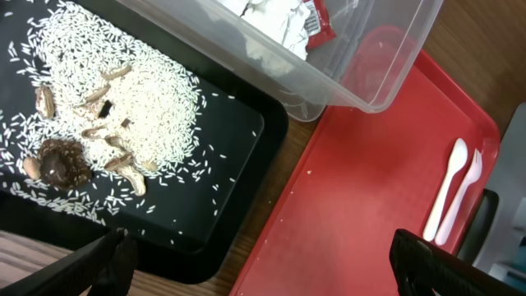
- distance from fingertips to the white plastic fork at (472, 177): 0.439 metres
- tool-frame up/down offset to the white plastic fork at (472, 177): 0.142 metres down
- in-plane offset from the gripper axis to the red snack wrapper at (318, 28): 0.058 metres right / 0.063 metres up
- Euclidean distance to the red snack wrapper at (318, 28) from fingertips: 0.256 metres
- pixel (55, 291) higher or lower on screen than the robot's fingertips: lower
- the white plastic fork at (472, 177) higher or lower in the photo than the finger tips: higher
